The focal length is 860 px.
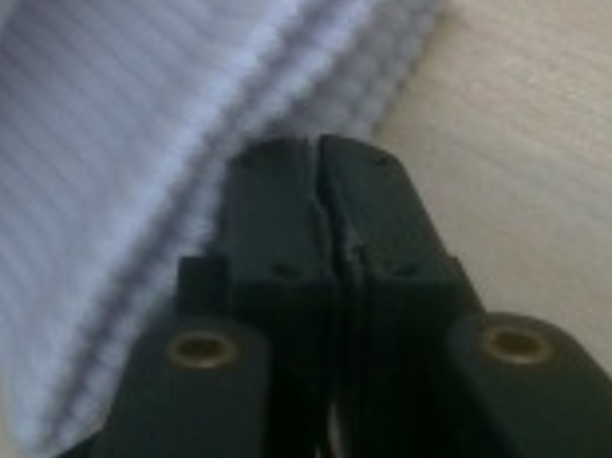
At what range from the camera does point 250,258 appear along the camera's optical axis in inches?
2.95

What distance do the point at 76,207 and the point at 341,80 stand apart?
3.3 cm

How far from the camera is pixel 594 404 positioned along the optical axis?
6.4 cm

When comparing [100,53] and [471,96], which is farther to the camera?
[471,96]

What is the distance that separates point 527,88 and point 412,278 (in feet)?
0.173

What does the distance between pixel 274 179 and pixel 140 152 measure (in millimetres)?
16

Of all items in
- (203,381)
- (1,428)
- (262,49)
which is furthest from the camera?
(1,428)

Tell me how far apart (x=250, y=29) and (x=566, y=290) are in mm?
53

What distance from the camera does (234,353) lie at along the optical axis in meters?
0.069

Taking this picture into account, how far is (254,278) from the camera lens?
7.3 centimetres

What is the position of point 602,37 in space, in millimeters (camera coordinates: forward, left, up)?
(114, -38, 25)

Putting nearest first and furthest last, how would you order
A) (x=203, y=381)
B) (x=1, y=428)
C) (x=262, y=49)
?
(x=203, y=381), (x=262, y=49), (x=1, y=428)

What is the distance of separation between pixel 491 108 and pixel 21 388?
6.9cm

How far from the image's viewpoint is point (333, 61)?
9.0cm

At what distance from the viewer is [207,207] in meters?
0.091

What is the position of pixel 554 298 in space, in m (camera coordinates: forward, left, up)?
(0.112, -0.031, -0.008)

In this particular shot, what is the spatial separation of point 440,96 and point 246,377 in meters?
0.062

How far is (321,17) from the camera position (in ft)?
0.293

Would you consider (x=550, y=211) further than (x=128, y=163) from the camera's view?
Yes

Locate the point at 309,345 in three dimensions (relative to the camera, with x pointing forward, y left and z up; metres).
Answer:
(0.074, 0.000, -0.010)

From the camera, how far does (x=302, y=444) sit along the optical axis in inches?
3.05

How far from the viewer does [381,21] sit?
0.094m
